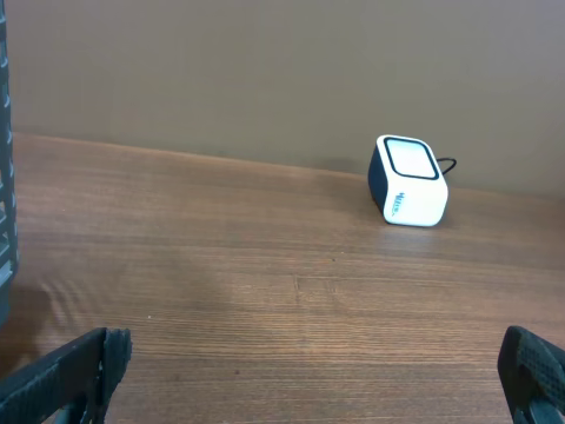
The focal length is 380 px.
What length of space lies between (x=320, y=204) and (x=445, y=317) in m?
0.23

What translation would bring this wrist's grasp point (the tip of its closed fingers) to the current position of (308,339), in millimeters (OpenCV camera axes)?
(17, 74, 226)

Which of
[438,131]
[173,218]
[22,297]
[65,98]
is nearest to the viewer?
[22,297]

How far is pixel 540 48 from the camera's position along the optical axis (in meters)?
0.57

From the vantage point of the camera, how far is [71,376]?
0.08m

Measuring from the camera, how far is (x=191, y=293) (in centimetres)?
34.9

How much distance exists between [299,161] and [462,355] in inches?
16.21

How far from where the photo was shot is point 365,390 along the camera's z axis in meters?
0.29

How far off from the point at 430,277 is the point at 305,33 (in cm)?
38.3

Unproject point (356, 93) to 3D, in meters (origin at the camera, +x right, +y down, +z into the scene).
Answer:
(0.118, -0.188, 0.599)

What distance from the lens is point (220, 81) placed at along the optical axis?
584 millimetres

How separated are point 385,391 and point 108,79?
55.1cm

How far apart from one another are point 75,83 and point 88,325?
1.362 feet

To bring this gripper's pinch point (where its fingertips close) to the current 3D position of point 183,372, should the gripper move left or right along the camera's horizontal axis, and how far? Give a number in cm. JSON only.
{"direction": "left", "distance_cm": 7.7}

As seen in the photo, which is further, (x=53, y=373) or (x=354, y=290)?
(x=354, y=290)

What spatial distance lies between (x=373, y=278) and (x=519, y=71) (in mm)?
452

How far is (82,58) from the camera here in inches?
22.01

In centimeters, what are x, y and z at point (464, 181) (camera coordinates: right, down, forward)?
(34.1, -5.6, 68.9)

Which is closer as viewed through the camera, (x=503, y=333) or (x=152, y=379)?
(x=152, y=379)

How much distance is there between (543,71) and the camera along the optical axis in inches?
23.15

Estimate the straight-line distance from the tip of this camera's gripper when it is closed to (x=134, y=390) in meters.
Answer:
0.22

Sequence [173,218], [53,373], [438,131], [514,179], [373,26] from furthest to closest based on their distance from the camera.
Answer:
1. [514,179]
2. [438,131]
3. [373,26]
4. [173,218]
5. [53,373]

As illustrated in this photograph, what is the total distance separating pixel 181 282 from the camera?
0.36 metres

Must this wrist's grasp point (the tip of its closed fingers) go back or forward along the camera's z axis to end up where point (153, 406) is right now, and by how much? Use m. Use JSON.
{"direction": "forward", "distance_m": 0.160}

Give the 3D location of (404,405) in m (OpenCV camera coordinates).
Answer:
(0.092, 0.145, 0.278)

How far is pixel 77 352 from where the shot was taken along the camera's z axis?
0.08 m

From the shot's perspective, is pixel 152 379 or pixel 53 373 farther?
pixel 152 379
